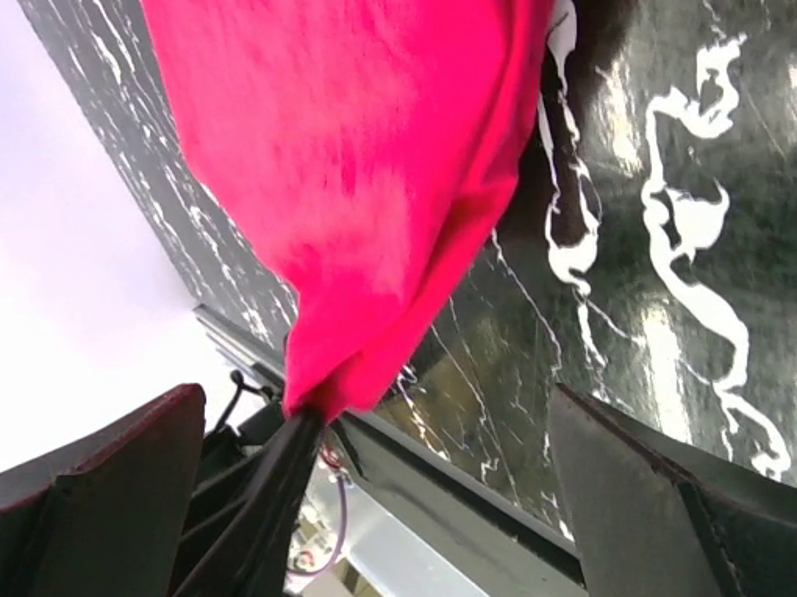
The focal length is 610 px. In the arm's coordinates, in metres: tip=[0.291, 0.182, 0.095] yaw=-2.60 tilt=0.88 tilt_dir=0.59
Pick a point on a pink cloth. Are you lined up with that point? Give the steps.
Pink cloth: at (352, 74)
Where the gripper would land if it went straight down: (595, 233)
Gap right in the image ≈ -0.076 m
Gap up in the image ≈ 0.028 m
Image right, in the arm's axes = (cos(yaw), sin(yaw)) = (cos(-2.60), sin(-2.60)) = (-0.857, -0.516)
Image up, in the arm's axes = (-sin(yaw), cos(yaw)) = (0.516, -0.857)
Move = gap right * image right + gap up * image up = -0.076 * (-0.857, -0.516) + 0.028 * (0.516, -0.857) = (0.080, 0.015) m
Goal = tip + move = (0.291, 0.182) + (0.080, 0.015) = (0.371, 0.197) m
Length of the move = sqrt(0.080^2 + 0.015^2) = 0.081 m
Lined up (within 0.02 m)? 0.081 >= 0.02, so no
